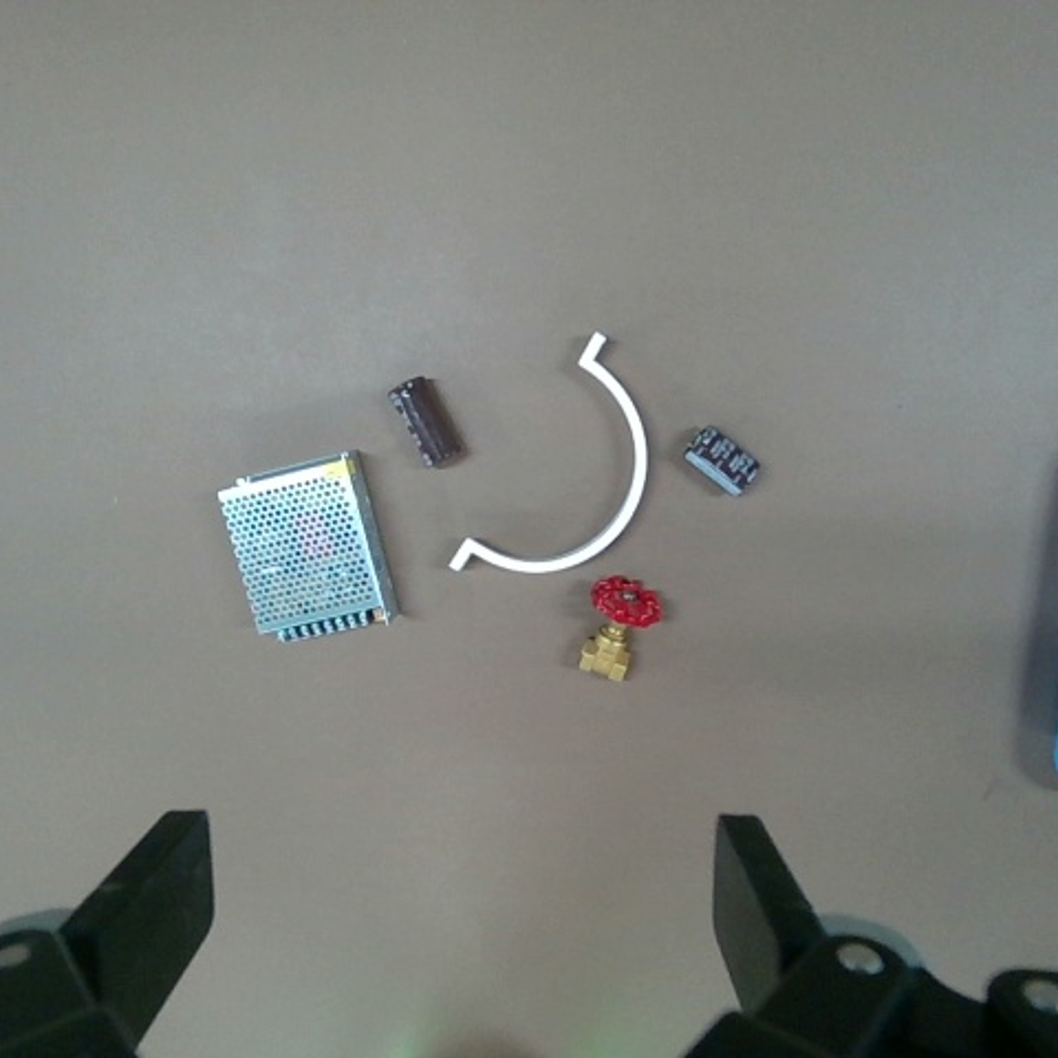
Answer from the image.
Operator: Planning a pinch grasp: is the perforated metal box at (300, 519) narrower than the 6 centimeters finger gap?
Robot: no
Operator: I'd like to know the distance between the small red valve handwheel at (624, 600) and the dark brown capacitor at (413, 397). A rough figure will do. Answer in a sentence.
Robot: Taking depth into account, the small red valve handwheel at (624, 600) and the dark brown capacitor at (413, 397) are 21 centimeters apart.
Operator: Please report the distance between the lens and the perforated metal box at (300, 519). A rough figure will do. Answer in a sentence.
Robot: The z-distance from the camera to the perforated metal box at (300, 519) is 62 centimeters.
